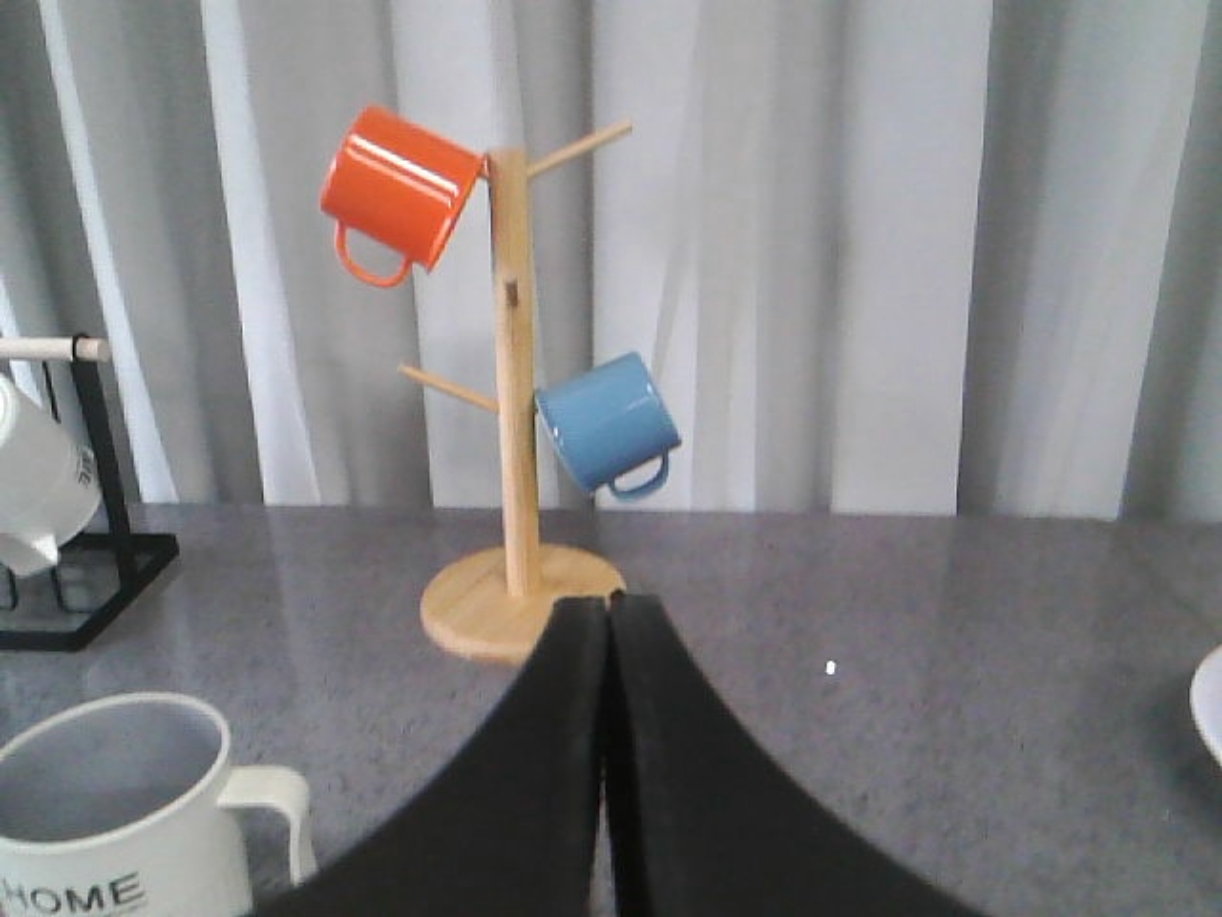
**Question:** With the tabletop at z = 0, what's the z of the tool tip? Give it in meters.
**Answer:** 0.253 m.

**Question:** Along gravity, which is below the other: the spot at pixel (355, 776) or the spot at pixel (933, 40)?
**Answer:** The spot at pixel (355, 776).

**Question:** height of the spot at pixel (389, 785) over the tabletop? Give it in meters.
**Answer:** 0.000 m.

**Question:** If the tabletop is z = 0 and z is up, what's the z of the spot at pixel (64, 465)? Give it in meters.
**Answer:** 0.104 m.

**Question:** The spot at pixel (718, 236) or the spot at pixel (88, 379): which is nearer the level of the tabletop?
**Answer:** The spot at pixel (88, 379).

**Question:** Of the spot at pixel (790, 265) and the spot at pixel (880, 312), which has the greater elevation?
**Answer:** The spot at pixel (790, 265).

